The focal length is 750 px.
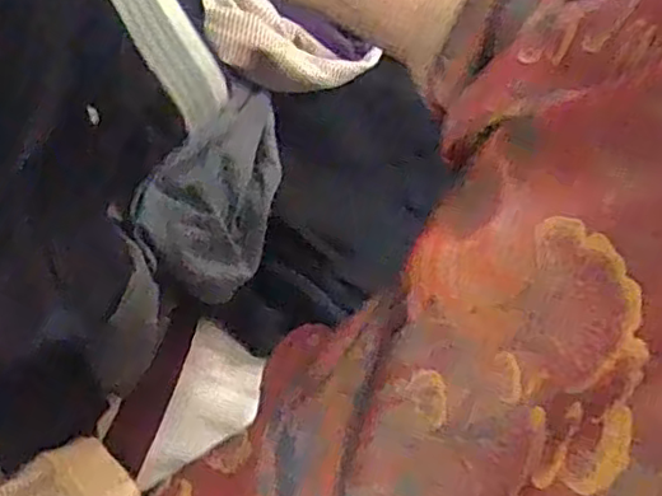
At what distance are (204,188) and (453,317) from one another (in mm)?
359

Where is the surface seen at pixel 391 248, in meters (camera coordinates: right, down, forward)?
(0.051, -0.001, 0.686)

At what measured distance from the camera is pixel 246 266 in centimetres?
60.2

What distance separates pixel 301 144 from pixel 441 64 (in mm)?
223

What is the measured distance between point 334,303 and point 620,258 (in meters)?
0.434

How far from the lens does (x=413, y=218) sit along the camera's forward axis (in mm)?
697

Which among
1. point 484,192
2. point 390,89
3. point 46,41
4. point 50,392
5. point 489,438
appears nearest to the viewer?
point 489,438

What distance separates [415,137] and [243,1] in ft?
0.661

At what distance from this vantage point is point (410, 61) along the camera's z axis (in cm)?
48.6

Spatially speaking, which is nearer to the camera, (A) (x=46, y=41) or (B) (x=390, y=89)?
(A) (x=46, y=41)

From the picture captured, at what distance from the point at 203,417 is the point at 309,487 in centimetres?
35.4

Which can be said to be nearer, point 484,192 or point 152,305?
point 484,192

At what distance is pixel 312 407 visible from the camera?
0.305m

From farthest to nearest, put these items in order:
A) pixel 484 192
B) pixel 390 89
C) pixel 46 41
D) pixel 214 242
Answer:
pixel 390 89 > pixel 214 242 > pixel 46 41 > pixel 484 192

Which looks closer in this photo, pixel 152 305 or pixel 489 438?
pixel 489 438

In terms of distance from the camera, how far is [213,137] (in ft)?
1.952

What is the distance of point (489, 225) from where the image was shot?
0.265m

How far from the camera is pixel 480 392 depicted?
251 mm

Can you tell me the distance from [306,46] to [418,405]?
47.7 cm

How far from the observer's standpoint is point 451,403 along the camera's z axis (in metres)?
0.253

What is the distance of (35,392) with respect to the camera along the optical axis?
0.484 m

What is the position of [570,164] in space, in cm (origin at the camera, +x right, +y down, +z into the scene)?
(7.6, -2.8, 25.6)

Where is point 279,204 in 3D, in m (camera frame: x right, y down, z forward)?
(-0.048, -0.040, 0.662)
